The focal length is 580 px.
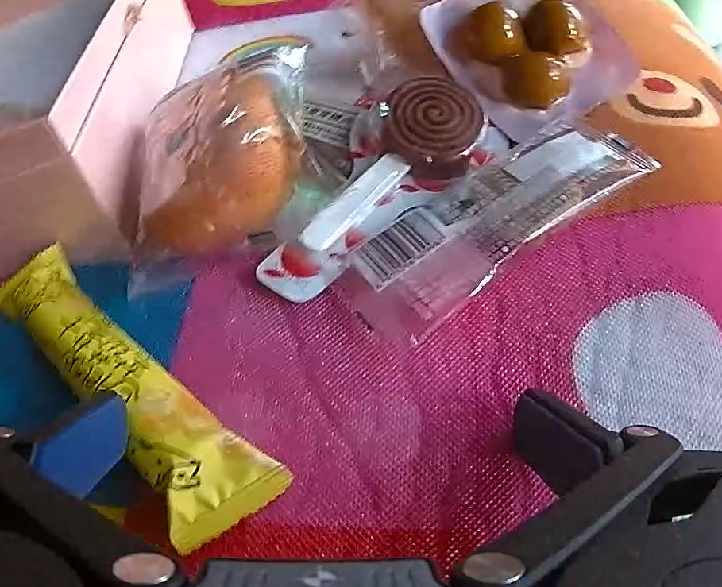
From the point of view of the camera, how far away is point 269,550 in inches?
5.56

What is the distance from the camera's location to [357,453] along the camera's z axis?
0.515ft

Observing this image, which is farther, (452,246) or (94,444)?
(452,246)

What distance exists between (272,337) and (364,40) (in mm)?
146

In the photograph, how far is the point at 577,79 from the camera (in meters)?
0.220

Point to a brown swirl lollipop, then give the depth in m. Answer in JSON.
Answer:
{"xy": [430, 124], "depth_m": 0.211}

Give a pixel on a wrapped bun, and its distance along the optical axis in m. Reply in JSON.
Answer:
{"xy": [224, 171], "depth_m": 0.190}

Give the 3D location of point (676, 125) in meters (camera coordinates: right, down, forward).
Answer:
(0.129, -0.065, 0.209)

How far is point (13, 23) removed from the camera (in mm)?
303

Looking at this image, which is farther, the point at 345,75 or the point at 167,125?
the point at 345,75

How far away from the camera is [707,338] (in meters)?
0.152

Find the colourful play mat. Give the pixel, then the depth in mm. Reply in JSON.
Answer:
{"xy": [391, 354], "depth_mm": 175}

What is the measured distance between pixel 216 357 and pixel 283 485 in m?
0.059

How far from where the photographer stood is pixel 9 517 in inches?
2.65

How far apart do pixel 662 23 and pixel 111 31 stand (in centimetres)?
28.1

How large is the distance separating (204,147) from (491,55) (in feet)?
0.398

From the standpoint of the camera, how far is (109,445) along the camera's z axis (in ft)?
0.371

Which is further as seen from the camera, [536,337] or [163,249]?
[163,249]

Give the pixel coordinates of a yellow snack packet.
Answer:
[121,378]

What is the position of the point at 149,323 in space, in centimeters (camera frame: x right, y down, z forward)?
(-7.4, 1.1, 20.0)

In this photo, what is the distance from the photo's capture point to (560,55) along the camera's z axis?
219 millimetres
